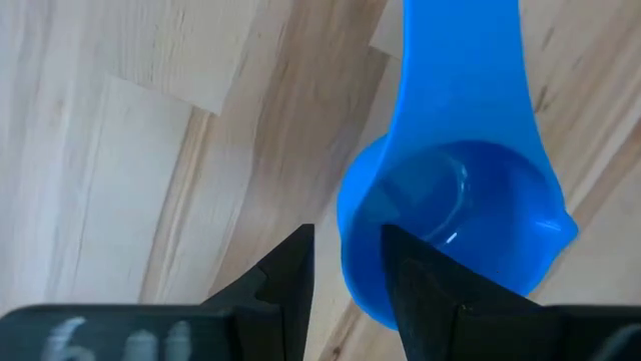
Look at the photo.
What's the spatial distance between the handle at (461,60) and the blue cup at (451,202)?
about 6.8 cm
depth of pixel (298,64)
about 12.7 cm
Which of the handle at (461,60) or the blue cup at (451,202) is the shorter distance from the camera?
the handle
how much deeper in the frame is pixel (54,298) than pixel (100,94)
about 2.7 cm
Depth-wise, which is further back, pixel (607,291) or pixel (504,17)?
pixel (607,291)
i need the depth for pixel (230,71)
about 12.6 cm
